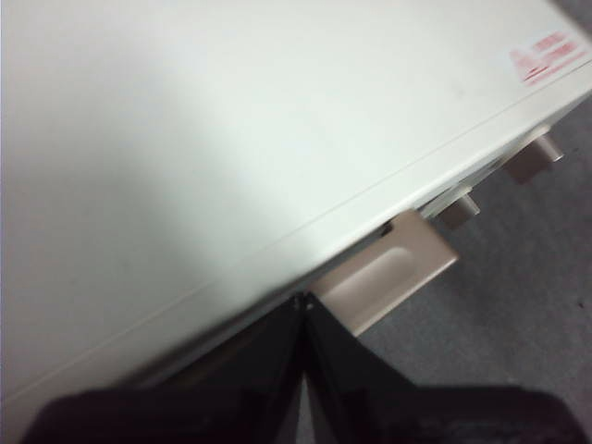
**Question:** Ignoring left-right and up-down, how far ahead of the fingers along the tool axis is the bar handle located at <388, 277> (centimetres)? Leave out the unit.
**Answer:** 3.0

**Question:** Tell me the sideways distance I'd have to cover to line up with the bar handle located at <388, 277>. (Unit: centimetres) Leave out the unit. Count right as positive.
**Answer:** 3.0

